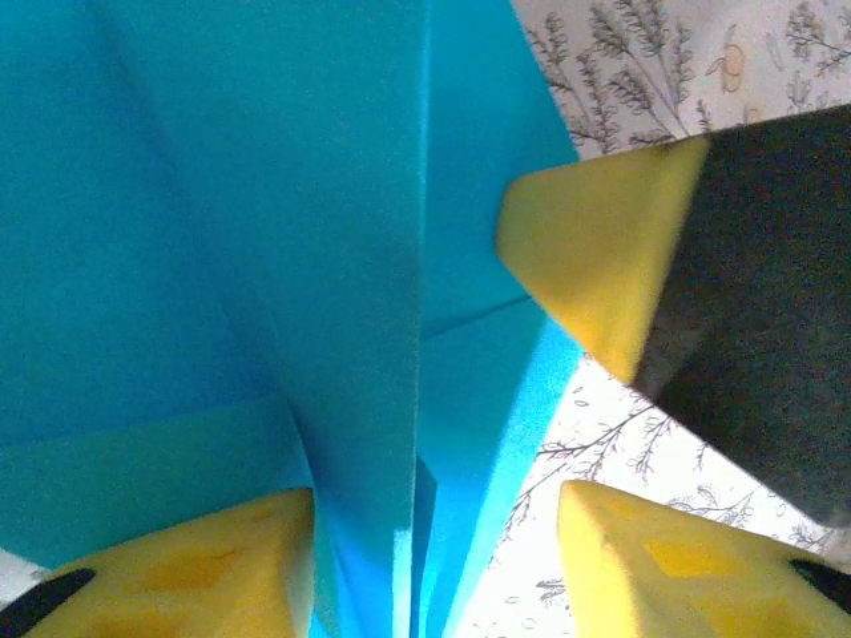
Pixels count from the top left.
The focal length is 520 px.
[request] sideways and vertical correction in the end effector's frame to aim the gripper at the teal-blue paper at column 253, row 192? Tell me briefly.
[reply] Shift 0.028 m to the left and 0.055 m up.
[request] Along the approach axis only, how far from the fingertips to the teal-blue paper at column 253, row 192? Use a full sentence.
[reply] The teal-blue paper at column 253, row 192 lies ahead of the gripper tips, along the gripper axis, by 0.009 m.
